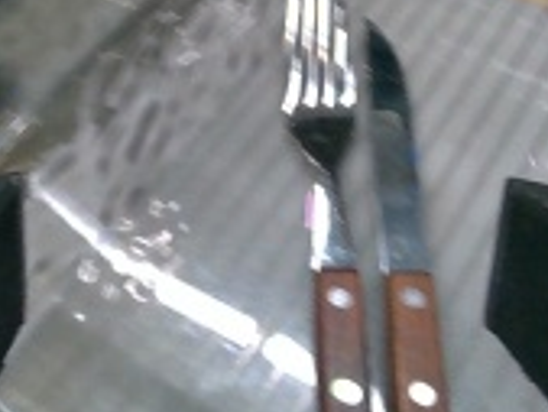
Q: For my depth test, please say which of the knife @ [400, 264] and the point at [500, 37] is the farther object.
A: point at [500, 37]
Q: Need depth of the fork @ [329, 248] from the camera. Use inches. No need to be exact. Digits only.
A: 9
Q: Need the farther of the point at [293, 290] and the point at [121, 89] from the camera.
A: point at [293, 290]
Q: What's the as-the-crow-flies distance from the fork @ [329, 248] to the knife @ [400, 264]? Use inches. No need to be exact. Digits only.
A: 1
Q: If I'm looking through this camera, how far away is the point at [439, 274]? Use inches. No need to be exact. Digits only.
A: 9
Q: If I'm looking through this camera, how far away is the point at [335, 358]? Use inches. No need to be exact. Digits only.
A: 8
